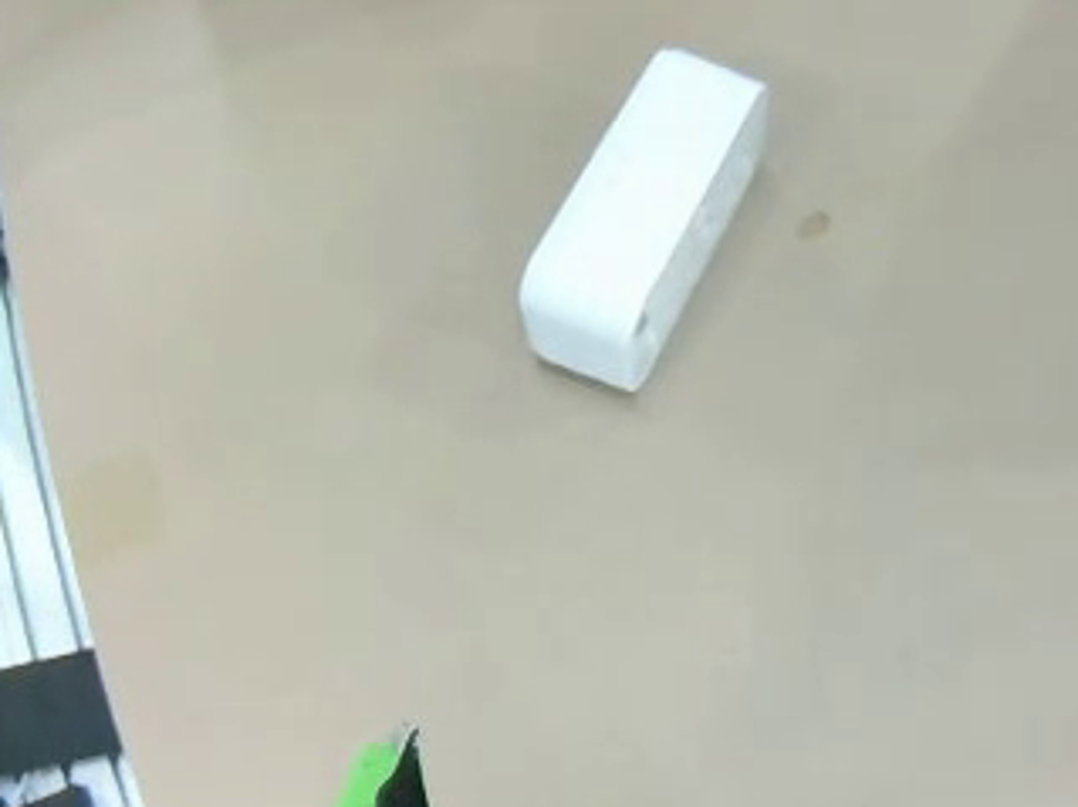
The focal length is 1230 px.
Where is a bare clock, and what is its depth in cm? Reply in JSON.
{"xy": [647, 211], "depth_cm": 46.1}
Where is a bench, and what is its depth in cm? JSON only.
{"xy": [971, 528], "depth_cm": 48.6}
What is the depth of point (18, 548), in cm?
62.7
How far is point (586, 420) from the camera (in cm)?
50.4
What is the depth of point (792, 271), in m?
0.53
